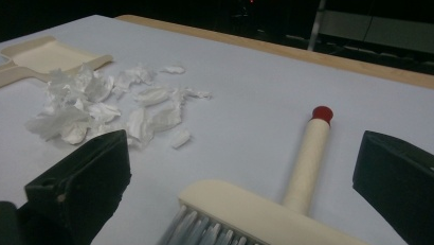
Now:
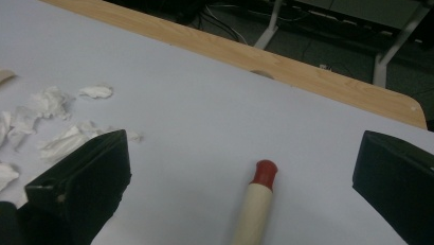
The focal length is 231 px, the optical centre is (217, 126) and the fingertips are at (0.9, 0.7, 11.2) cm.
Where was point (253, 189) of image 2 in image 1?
[313, 122]
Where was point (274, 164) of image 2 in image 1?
[330, 109]
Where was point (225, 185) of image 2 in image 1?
[285, 127]
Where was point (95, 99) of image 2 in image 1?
[172, 74]
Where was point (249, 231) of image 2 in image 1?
[309, 156]
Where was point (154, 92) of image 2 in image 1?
[217, 70]
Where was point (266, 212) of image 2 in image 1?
[325, 140]
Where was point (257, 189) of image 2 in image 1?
[316, 122]
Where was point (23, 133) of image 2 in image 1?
[122, 90]
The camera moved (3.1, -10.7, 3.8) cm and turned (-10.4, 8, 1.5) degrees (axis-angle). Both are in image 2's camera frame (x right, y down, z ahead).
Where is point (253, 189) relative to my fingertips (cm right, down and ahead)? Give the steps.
In image 1: (313, 122)
Lens distortion: small
With the camera's turn undone = (313, 122) rotated by (10.4, -8, -1.5) degrees = (278, 79)
Shift in y = 79 - 189 = -110 px
Pixels from centre = 79 - 126 = -47 px
Depth = (focal length · move down - pixels from centre · move ahead) / shift = (231 · (-10.7) - (-47) · 3.8) / (-110) = (-2471.7 - (-178.6)) / (-110) = -2293.1 / (-110) = 20.8 cm
Right of the camera = (x - centre x) · depth / focal length = (253 - 217) · 20.8 / 231 = 3.2 cm
Down from the camera = (y - centre y) · depth / focal length = (189 - 126) · 20.8 / 231 = 5.7 cm
From the fingertips = (right, down, depth) - fingertips = (3.2, 5.7, 20.8) - (0.9, 0.7, 11.2) = (2.3, 5.0, 9.6) cm
Between the fingers? no
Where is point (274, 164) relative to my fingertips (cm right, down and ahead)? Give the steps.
In image 1: (330, 109)
Lens distortion: small
With the camera's turn undone = (330, 109) rotated by (10.4, -8, -1.5) degrees = (294, 65)
Shift in y = 65 - 164 = -99 px
Pixels from centre = 65 - 126 = -61 px
Depth = (focal length · move down - pixels from centre · move ahead) / shift = (231 · (-10.7) - (-61) · 3.8) / (-99) = (-2471.7 - (-231.8)) / (-99) = -2239.9 / (-99) = 22.6 cm
Right of the camera = (x - centre x) · depth / focal length = (274 - 217) · 22.6 / 231 = 5.6 cm
Down from the camera = (y - centre y) · depth / focal length = (164 - 126) · 22.6 / 231 = 3.7 cm
From the fingertips = (right, down, depth) - fingertips = (5.6, 3.7, 22.6) - (0.9, 0.7, 11.2) = (4.7, 3.0, 11.4) cm
Between the fingers? no
